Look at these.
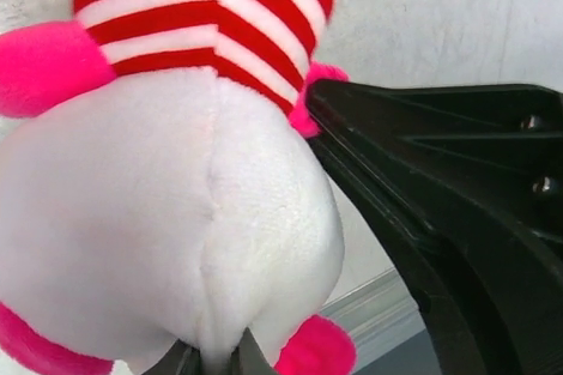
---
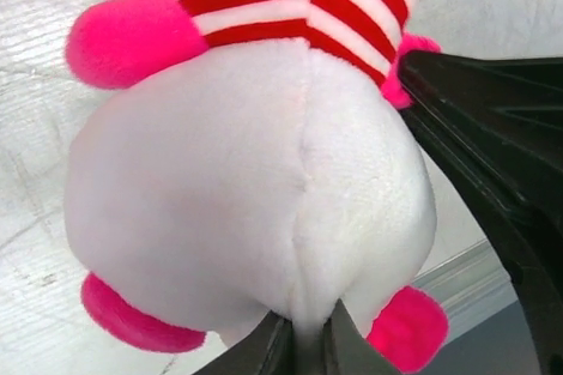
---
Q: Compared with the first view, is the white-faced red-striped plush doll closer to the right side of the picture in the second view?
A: yes
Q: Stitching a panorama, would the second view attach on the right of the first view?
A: no
